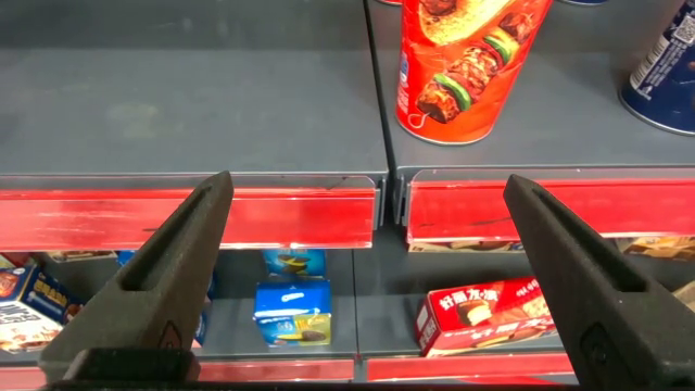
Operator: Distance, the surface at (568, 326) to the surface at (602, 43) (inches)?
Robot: 11.9
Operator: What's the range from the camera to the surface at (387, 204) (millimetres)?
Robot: 225
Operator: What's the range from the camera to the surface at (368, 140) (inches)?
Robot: 8.8
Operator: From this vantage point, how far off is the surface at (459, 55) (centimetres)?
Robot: 18.2
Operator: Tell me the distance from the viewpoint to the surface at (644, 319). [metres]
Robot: 0.069
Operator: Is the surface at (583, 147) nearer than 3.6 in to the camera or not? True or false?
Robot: false
